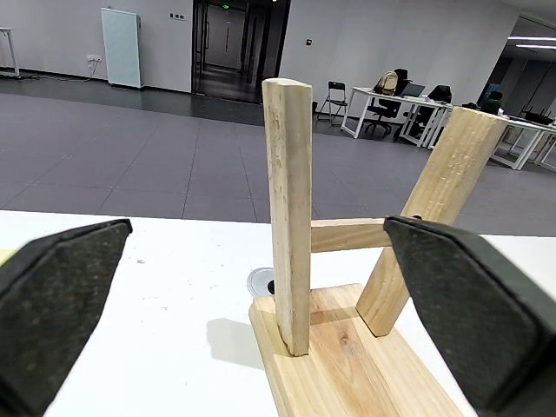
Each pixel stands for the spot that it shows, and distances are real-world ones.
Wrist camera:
**Question:** How far are point (x=358, y=349) and point (x=271, y=88) from each other?
**Answer:** around 23.8 centimetres

**Question:** How far would I have to move to get from point (x=67, y=333) to point (x=56, y=336) in a straight line?
**Answer:** around 0.4 centimetres

**Question:** Find which of point (x=67, y=333) and point (x=174, y=285) lies farther from the camera.
**Answer:** point (x=174, y=285)

